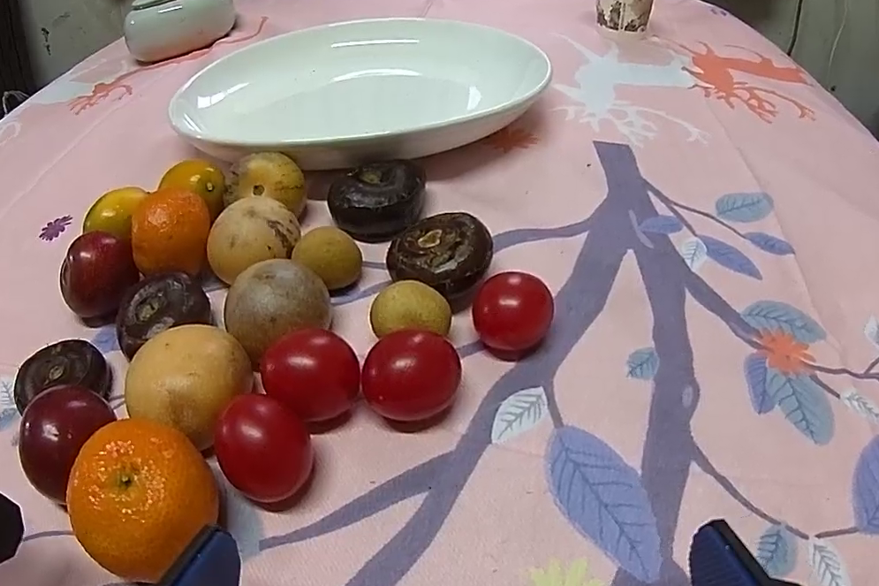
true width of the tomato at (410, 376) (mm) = 30
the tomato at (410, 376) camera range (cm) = 16.4
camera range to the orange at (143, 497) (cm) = 11.9
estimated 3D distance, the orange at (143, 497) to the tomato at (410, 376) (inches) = 3.4
